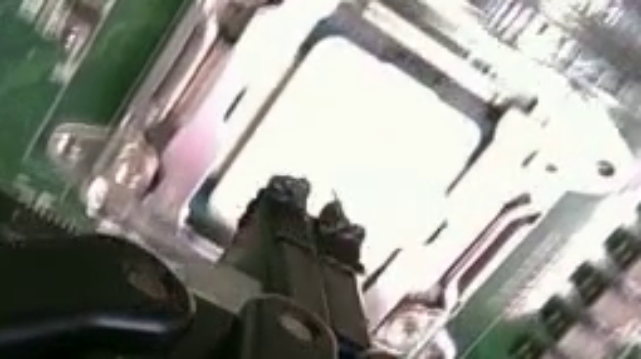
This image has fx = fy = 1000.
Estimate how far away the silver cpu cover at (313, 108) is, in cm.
20.1
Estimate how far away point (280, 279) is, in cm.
13.6
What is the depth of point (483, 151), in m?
0.196
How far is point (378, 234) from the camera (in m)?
0.205
